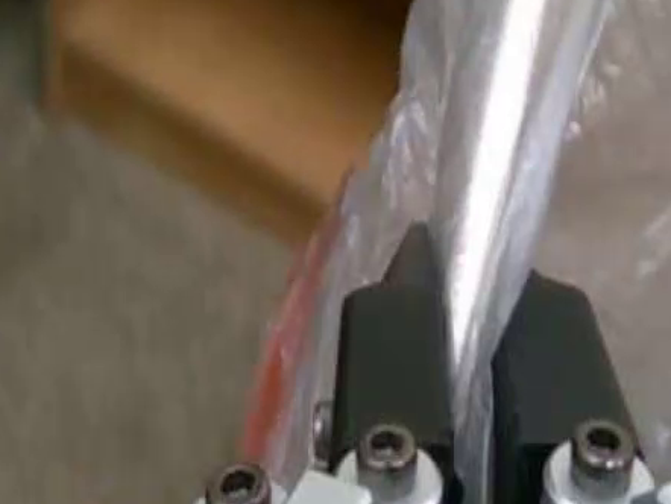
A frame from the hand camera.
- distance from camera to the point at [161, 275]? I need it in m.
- Around 0.54 m
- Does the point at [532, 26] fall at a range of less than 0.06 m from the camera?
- No
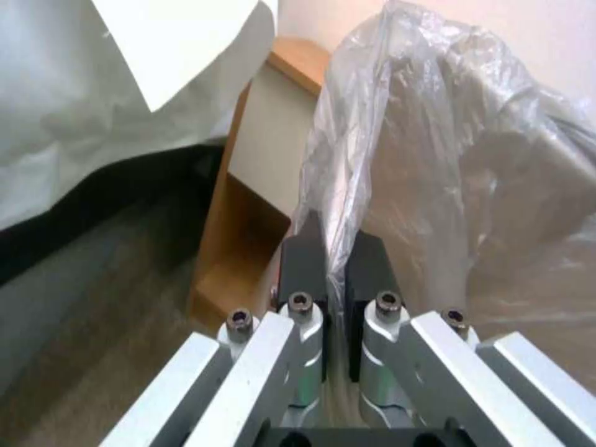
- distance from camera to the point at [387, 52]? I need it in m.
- Around 0.12 m
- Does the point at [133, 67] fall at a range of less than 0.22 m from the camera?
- Yes
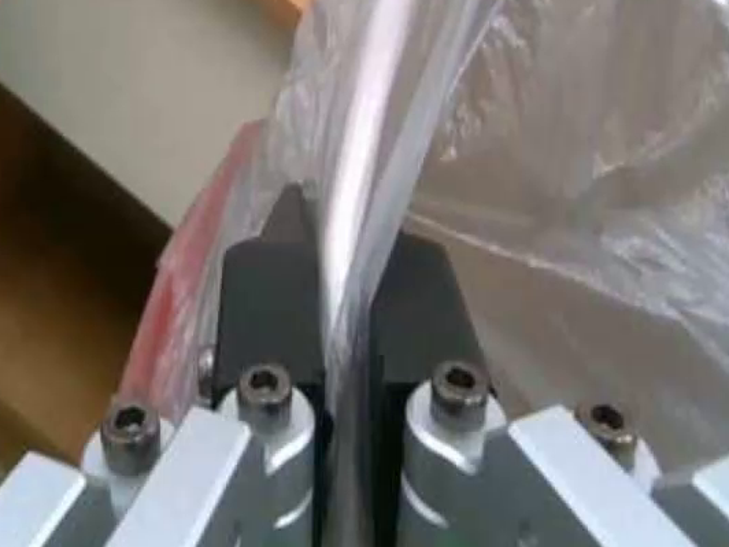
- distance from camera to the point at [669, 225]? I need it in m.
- Around 0.18 m
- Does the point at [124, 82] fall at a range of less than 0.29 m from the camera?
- No
